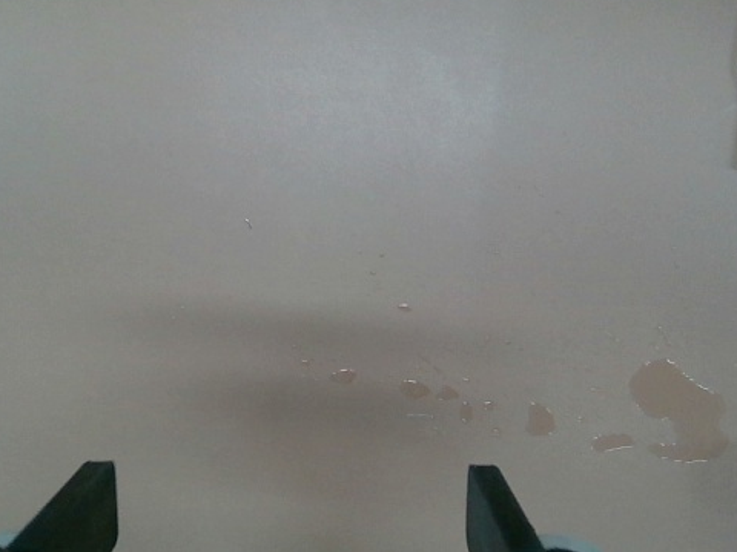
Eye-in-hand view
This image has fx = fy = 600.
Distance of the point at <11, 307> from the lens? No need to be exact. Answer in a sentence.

Measured from the camera, the point at <11, 307> is 60 cm away.

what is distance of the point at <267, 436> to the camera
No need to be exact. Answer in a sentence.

From the viewpoint of this photo, the point at <267, 436> is 63 cm away.

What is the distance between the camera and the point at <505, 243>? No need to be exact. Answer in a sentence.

The point at <505, 243> has a depth from the camera of 60 cm.

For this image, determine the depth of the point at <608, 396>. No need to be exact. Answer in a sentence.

Measured from the camera, the point at <608, 396> is 63 cm away.

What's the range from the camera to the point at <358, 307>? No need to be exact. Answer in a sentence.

Measured from the camera, the point at <358, 307> is 61 cm away.

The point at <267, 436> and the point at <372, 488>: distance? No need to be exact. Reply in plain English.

Straight-line distance, the point at <267, 436> to the point at <372, 488>: 12 cm.

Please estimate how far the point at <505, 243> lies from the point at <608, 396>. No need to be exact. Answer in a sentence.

The straight-line distance between the point at <505, 243> and the point at <608, 396> is 19 cm.

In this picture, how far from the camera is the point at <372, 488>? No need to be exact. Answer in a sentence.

The point at <372, 488> is at a depth of 64 cm.

